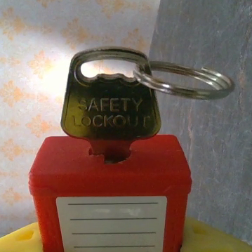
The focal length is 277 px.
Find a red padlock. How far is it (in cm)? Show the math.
Location: (109, 203)
Opposite edges: (37, 215), (185, 215)
Apparent size = 185 − 37 = 148 px
True size ≈ 3.6 cm
Distance = focal length × true size / apparent size = 277 × 3.6 / 148 = 6.7 cm
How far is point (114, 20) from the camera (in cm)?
55.0
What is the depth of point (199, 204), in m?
0.320
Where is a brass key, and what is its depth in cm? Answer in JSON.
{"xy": [109, 108], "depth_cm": 6.6}
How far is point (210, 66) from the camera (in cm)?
32.2
